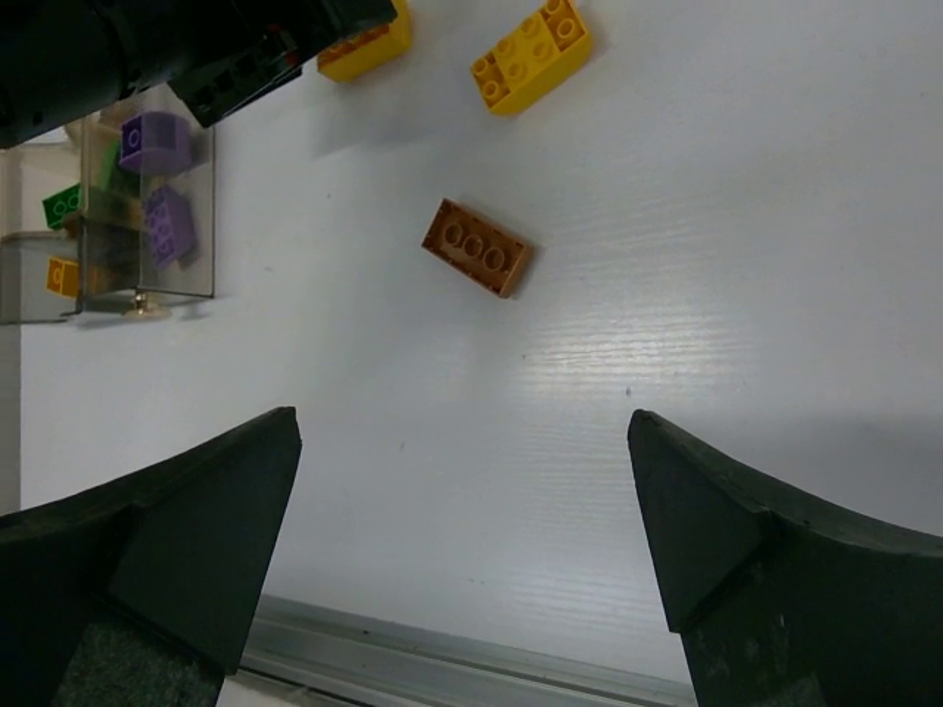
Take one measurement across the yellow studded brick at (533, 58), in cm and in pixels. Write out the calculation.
Physical size ≈ 3.7 cm
Edges: (511, 32), (556, 85)
Apparent size = √((556 − 511)² + (85 − 32)²) = 70 px
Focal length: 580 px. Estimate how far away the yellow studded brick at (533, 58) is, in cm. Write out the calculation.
Distance = focal length × physical size ÷ apparent size = 580 × 3.7 ÷ 70 = 30.7 cm
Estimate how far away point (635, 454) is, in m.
0.14
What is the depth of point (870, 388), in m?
0.23
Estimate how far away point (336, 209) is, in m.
0.39
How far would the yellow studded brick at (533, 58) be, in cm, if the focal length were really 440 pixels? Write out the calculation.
Distance = focal length × physical size ÷ apparent size = 440 × 3.7 ÷ 70 = 23.3 cm
